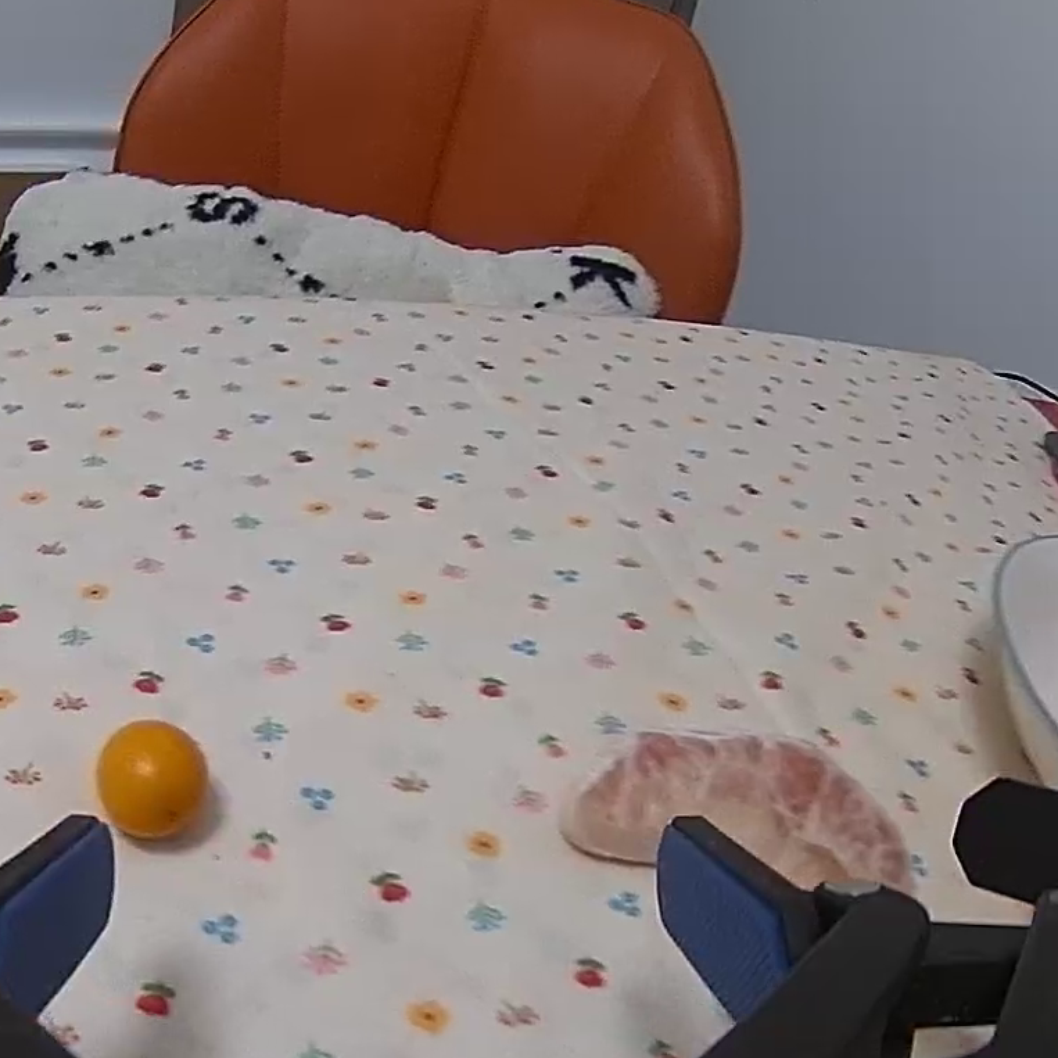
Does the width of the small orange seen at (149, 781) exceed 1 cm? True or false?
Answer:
True.
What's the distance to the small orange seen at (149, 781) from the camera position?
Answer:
205 mm.
